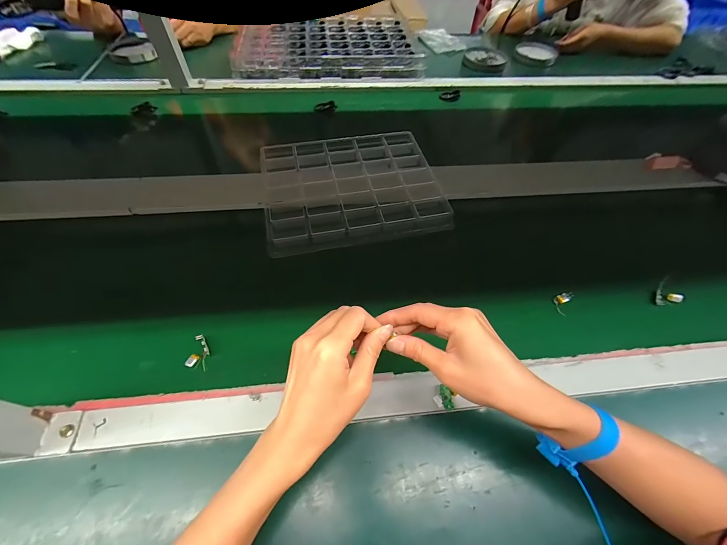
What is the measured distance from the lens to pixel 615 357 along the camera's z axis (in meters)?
0.393

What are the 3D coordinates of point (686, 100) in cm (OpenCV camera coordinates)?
(87.7, -46.7, 84.8)

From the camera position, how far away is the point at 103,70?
74.6 centimetres

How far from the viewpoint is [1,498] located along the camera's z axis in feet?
0.946

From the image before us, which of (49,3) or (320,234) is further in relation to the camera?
(49,3)

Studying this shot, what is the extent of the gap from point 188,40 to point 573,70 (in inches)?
43.27

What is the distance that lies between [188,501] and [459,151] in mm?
1255

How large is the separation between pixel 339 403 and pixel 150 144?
102.3 cm

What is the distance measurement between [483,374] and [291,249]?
334 millimetres

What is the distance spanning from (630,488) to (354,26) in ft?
3.520

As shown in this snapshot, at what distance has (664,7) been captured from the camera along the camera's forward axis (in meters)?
0.853

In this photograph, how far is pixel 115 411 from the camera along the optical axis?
339 millimetres

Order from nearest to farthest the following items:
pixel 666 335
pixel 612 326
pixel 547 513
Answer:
1. pixel 547 513
2. pixel 666 335
3. pixel 612 326

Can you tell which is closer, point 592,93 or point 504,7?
point 504,7

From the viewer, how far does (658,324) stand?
92.4 cm

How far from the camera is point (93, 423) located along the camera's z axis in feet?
1.088

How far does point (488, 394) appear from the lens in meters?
0.233

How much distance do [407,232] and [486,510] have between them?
36.1 centimetres

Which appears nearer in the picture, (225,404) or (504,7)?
(225,404)

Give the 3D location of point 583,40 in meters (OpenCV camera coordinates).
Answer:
(0.626, -0.661, 0.889)

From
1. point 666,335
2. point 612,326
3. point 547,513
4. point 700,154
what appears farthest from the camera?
point 612,326

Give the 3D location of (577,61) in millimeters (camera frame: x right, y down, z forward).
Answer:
(642, -635, 938)

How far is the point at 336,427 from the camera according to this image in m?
0.231
